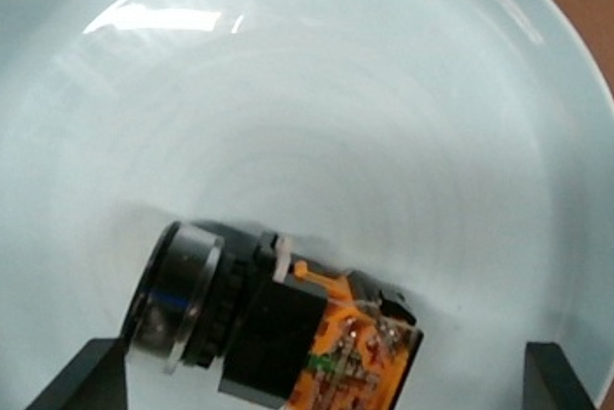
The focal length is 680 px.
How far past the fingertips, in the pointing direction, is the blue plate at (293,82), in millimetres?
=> About 24 mm.
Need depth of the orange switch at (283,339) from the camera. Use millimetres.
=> Close to 155 mm.
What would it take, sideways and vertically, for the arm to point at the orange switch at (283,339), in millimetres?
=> 9 mm left and 13 mm up to line up with the orange switch at (283,339).
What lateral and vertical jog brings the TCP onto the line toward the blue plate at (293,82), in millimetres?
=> Shift 9 mm left and 71 mm up.
